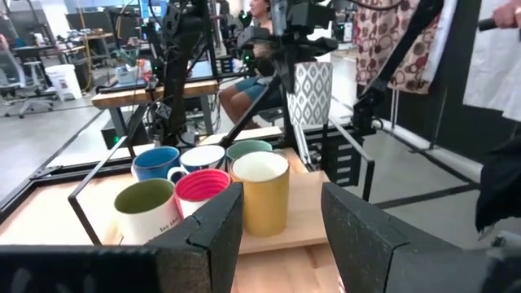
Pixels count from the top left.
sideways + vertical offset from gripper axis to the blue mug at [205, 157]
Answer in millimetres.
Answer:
Left by 114 millimetres, down by 122 millimetres.
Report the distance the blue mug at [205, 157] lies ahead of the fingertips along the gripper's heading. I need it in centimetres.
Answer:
34.7 centimetres.
